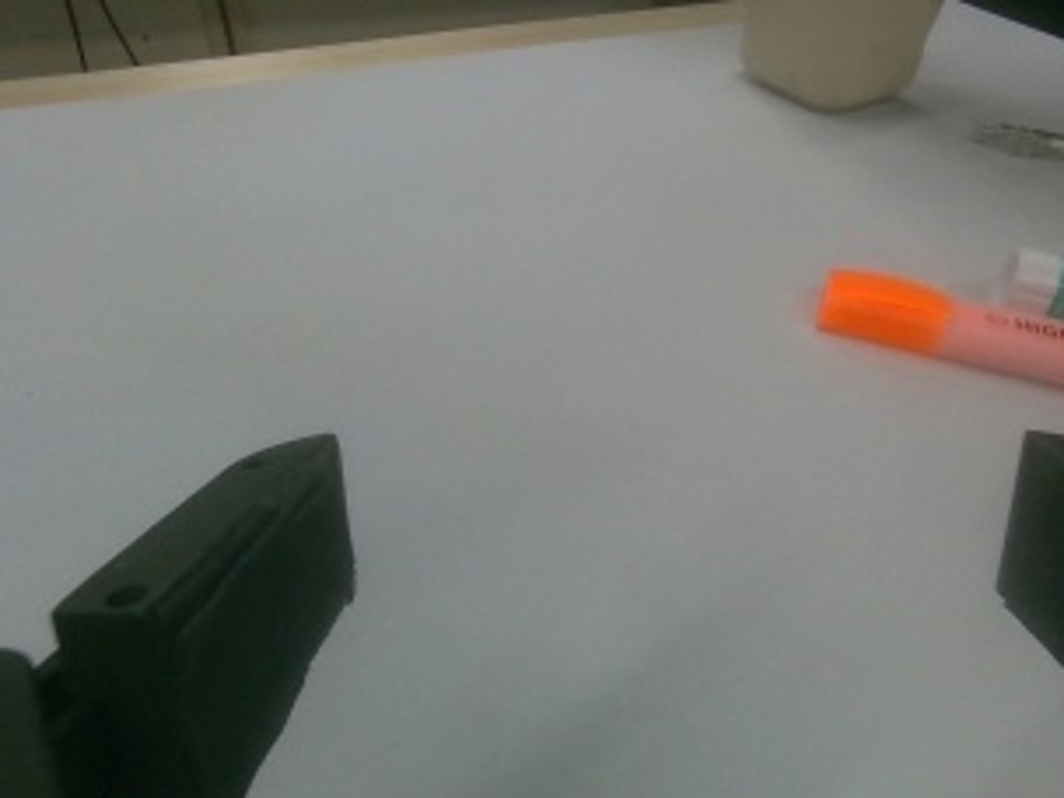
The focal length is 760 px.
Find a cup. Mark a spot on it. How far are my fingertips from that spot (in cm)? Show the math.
Where the fingertips would meet: pixel (667, 471), depth ≈ 11.4 cm
Cup: pixel (831, 50), depth ≈ 38.1 cm
Ahead = object depth − fingertip depth = 38.1 − 11.4 = 26.7 cm
Right of the fingertips ≈ 10.5 cm
Down from the fingertips ≈ -19.4 cm
Distance = √(ahead² + right² + down²) = √(26.7² + 10.5² + (-19.4)²) = 34.6 cm
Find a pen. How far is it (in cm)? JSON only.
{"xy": [1020, 141], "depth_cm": 39.3}
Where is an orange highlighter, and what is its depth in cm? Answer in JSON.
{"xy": [887, 309], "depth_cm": 25.1}
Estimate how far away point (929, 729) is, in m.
0.159
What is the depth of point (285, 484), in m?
0.081
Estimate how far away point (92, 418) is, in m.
0.203
